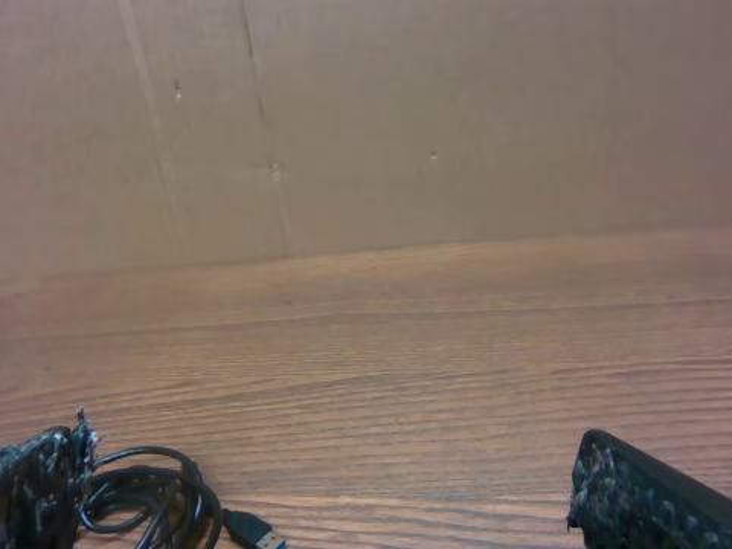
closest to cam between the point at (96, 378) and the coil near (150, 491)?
coil near (150, 491)
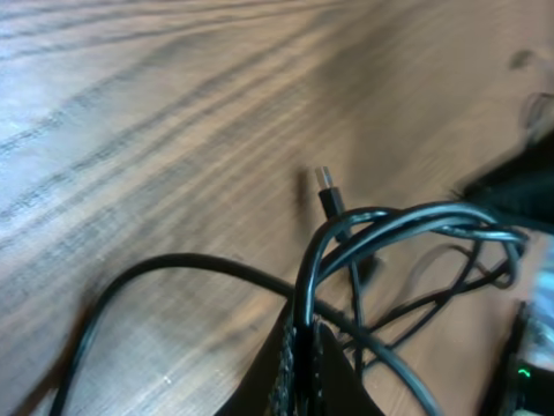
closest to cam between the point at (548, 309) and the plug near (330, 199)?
plug near (330, 199)
